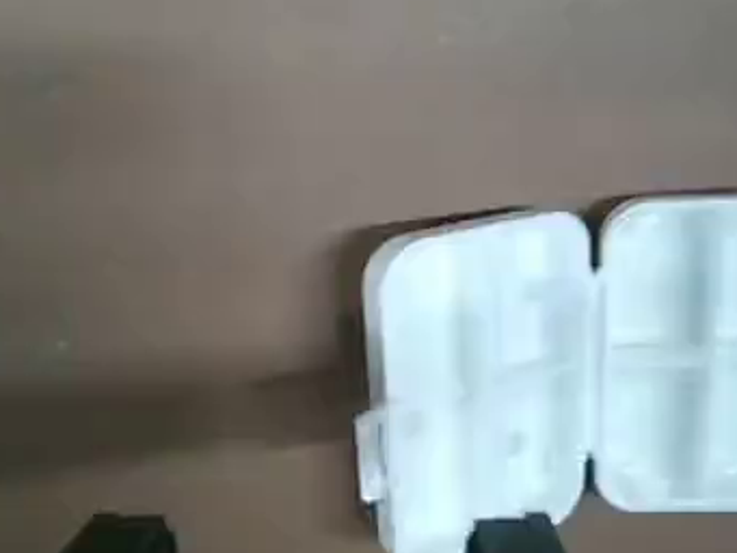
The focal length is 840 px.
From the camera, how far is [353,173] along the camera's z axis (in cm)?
25.0

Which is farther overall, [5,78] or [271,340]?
[271,340]

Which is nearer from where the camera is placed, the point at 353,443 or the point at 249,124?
the point at 249,124

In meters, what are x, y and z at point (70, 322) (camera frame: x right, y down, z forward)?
(-0.087, 0.014, 0.244)

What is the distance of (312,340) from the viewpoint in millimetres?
262

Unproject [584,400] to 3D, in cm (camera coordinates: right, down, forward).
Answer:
(7.1, 4.1, 27.4)

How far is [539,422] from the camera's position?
0.891 feet

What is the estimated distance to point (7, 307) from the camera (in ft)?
0.786

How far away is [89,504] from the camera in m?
0.261

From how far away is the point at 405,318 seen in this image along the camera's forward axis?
241 millimetres

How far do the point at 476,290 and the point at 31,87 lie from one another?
0.137 meters

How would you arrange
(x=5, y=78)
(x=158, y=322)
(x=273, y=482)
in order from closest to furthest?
1. (x=5, y=78)
2. (x=158, y=322)
3. (x=273, y=482)

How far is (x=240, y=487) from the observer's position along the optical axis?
0.889 feet

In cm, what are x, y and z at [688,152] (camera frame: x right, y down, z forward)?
(10.4, -4.0, 27.1)

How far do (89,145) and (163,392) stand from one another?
0.077 m

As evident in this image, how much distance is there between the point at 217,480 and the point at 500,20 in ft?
0.550

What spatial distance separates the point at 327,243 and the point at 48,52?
0.306 feet

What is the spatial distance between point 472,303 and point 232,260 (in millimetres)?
73

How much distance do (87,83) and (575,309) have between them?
0.524 ft

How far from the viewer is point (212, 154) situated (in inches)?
9.44

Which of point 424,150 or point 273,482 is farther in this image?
point 273,482

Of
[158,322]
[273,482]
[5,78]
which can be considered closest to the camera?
[5,78]

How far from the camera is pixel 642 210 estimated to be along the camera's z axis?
260 mm
